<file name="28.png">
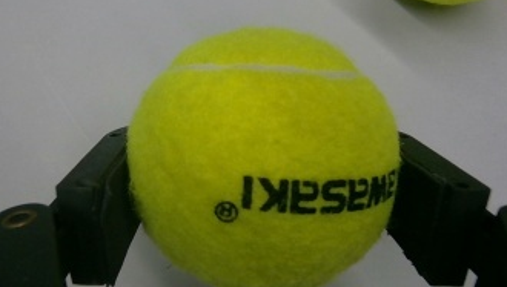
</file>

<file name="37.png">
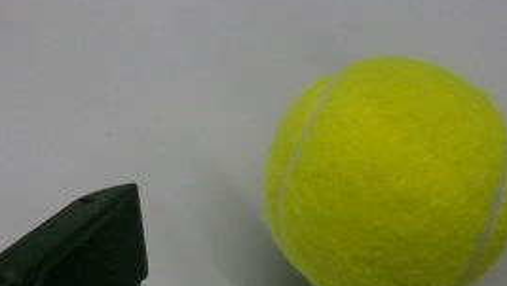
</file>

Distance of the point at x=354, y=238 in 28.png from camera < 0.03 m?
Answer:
no
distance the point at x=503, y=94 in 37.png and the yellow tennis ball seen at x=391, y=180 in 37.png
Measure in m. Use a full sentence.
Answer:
The straight-line distance between the point at x=503, y=94 in 37.png and the yellow tennis ball seen at x=391, y=180 in 37.png is 0.107 m.
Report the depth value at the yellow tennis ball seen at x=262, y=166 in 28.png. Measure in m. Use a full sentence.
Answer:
Seen from the camera, the yellow tennis ball seen at x=262, y=166 in 28.png lies at a depth of 0.060 m.
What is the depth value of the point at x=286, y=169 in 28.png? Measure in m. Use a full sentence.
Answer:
From the lens, the point at x=286, y=169 in 28.png is about 0.060 m away.
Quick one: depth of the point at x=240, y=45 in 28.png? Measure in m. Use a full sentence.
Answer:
From the lens, the point at x=240, y=45 in 28.png is about 0.069 m away.
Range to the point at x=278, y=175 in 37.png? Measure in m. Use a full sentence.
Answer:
The point at x=278, y=175 in 37.png has a depth from the camera of 0.100 m.
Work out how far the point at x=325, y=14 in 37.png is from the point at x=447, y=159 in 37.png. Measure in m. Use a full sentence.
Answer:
The 3D distance between the point at x=325, y=14 in 37.png and the point at x=447, y=159 in 37.png comes to 0.118 m.
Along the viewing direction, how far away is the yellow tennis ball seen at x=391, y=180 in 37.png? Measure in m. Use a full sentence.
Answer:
The yellow tennis ball seen at x=391, y=180 in 37.png lies at roughly 0.079 m from the camera.
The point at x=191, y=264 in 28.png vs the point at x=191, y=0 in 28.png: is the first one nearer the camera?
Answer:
yes
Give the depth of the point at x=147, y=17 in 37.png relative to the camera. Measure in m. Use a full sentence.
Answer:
The point at x=147, y=17 in 37.png lies at roughly 0.191 m from the camera.
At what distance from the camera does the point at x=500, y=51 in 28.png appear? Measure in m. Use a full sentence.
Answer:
The distance from the camera to the point at x=500, y=51 in 28.png is 0.177 m.
